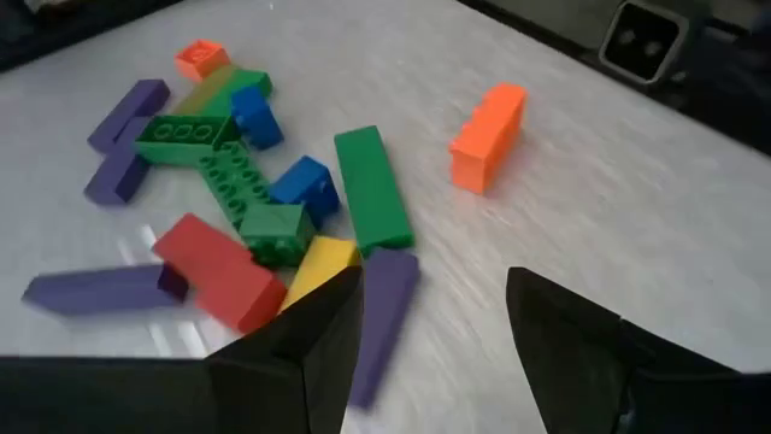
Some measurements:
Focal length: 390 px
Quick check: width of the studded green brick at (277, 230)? 0.038 m.
